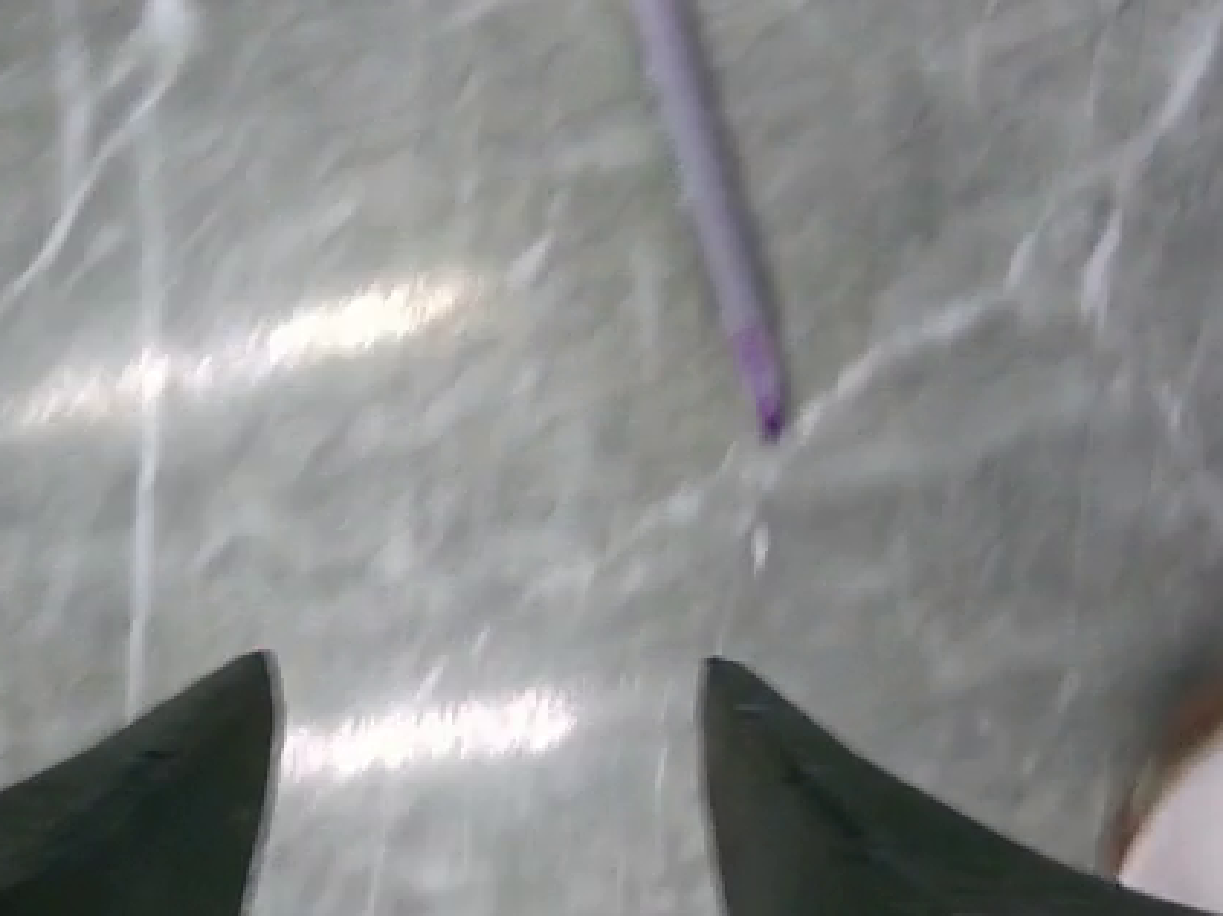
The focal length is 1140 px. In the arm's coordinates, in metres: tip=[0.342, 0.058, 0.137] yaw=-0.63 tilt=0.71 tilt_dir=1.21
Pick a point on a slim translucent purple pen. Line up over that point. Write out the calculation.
Slim translucent purple pen: pixel (679, 71)
Spot straight below the gripper: (627, 524)
Error right in the image ≈ 0.011 m
Error up in the image ≈ 0.101 m
Image right, in the arm's axes = (cos(yaw), sin(yaw)) = (cos(-0.63), sin(-0.63)) = (0.808, -0.589)
Image up, in the arm's axes = (-sin(yaw), cos(yaw)) = (0.589, 0.808)
Move = error right × image right + error up × image up = 0.011 × (0.808, -0.589) + 0.101 × (0.589, 0.808) = (0.068, 0.075) m
New position = tip + move = (0.342, 0.058) + (0.068, 0.075) = (0.410, 0.133) m
Distance to move = √(0.068² + 0.075²) = 0.101 m
Already lined up (within 0.02 m)? 0.101 ≥ 0.02, so no
